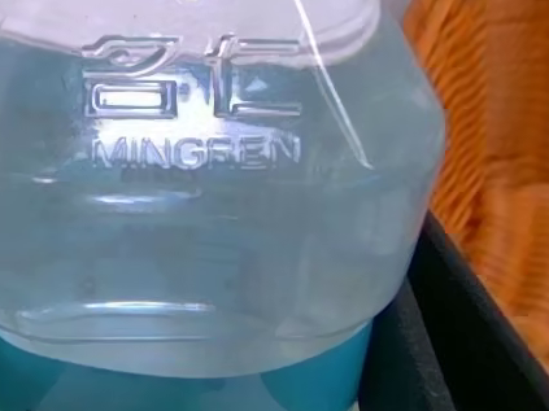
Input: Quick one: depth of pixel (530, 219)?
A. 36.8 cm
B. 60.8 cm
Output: A. 36.8 cm
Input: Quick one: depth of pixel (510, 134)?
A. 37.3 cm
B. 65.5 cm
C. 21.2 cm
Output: A. 37.3 cm
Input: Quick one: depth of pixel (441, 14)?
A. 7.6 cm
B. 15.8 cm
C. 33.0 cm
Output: C. 33.0 cm
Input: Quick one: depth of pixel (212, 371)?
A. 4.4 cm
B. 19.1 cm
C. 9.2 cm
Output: C. 9.2 cm
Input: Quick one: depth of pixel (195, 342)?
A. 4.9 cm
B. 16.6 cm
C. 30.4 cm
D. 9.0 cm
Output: D. 9.0 cm
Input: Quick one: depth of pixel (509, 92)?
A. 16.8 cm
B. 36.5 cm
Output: B. 36.5 cm
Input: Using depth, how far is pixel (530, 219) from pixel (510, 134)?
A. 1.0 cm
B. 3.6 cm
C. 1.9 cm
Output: B. 3.6 cm
